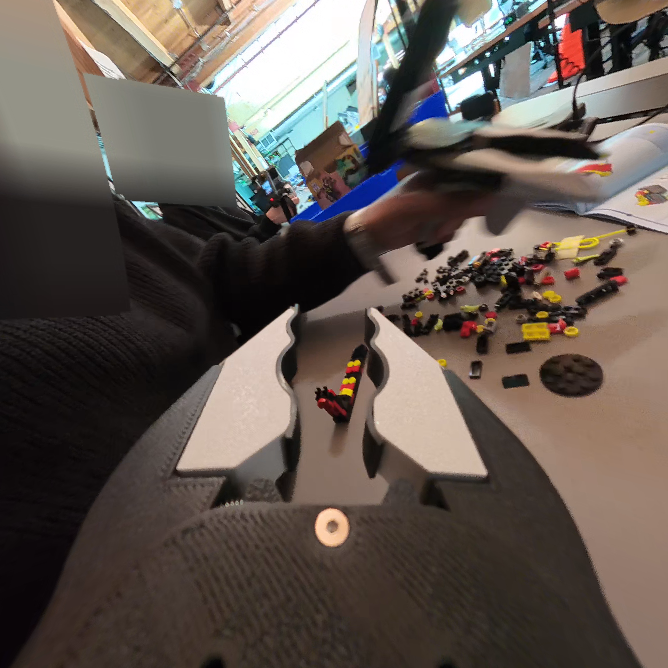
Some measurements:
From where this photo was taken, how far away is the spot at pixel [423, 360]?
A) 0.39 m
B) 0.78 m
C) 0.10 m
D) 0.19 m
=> C) 0.10 m
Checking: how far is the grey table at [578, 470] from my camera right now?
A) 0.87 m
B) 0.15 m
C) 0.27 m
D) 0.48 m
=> B) 0.15 m
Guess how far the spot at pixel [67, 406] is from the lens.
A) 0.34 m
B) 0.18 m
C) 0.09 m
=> B) 0.18 m
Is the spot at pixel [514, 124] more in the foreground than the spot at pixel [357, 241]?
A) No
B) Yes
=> A) No
